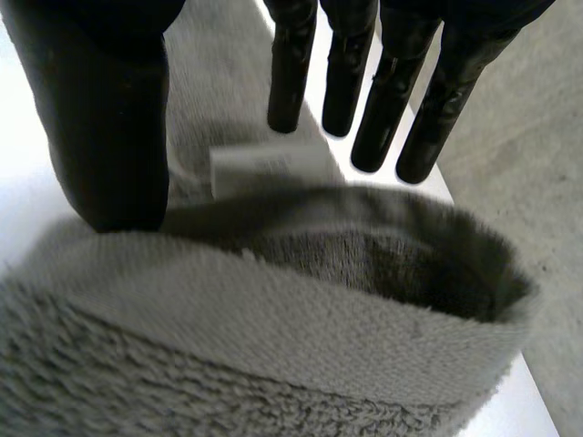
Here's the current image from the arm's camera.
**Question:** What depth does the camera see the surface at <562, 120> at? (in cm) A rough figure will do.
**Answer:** About 52 cm.

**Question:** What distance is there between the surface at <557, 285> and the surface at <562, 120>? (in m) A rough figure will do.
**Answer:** About 0.24 m.

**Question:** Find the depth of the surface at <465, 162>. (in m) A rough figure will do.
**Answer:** About 0.61 m.

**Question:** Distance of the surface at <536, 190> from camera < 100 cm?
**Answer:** Yes.

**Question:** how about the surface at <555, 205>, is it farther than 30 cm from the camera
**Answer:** Yes.

